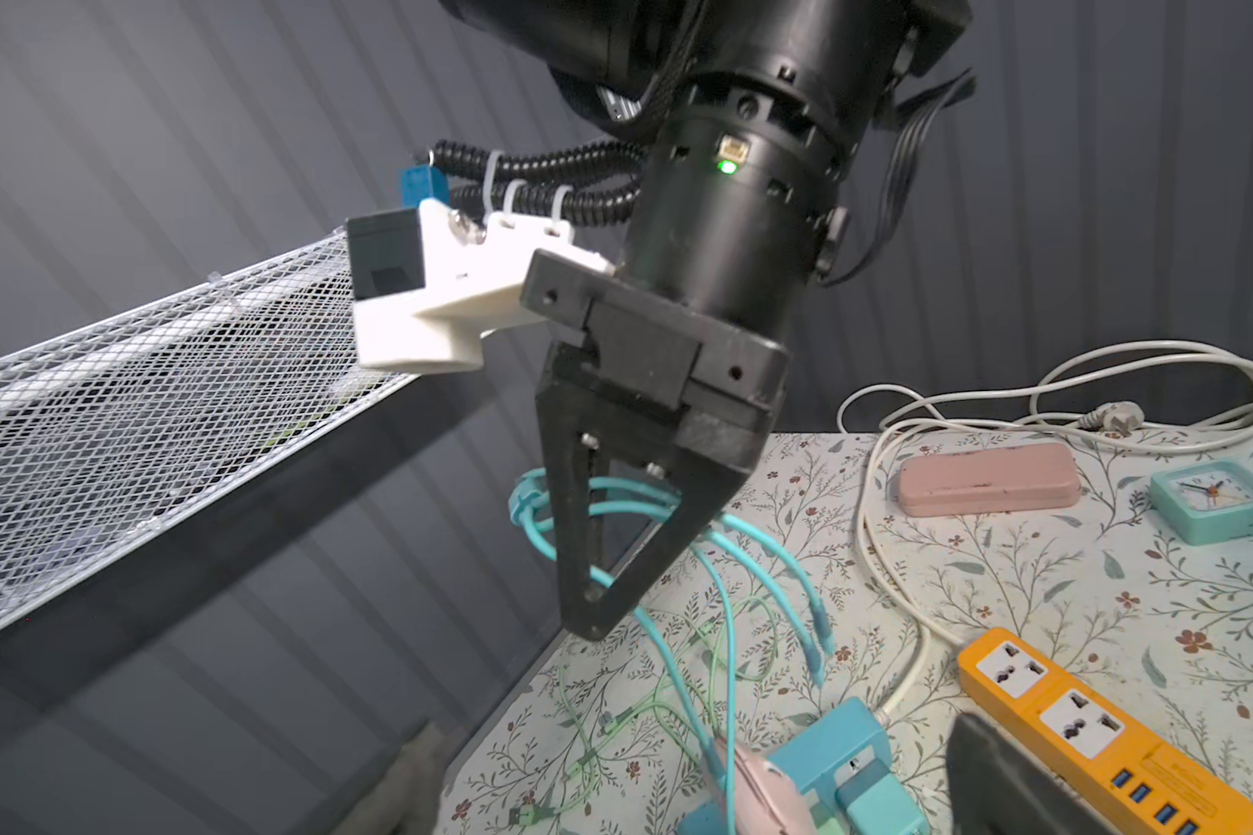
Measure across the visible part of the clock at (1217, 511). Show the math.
True size ≈ 7.1 cm
Edge pixels: (1210, 460), (1222, 541)
Size in pixels = √((1222 − 1210)² + (541 − 460)²) = 82 px
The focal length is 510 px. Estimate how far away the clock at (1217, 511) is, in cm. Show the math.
Distance from the camera = focal length × true size ÷ size in pixels = 510 × 7.1 ÷ 82 = 44.2 cm
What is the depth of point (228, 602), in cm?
42.5
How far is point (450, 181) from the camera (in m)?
0.178
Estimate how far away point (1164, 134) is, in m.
0.450
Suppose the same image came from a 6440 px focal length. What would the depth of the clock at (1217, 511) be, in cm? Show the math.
Distance from the camera = focal length × true size ÷ size in pixels = 6440 × 7.1 ÷ 82 = 557.6 cm
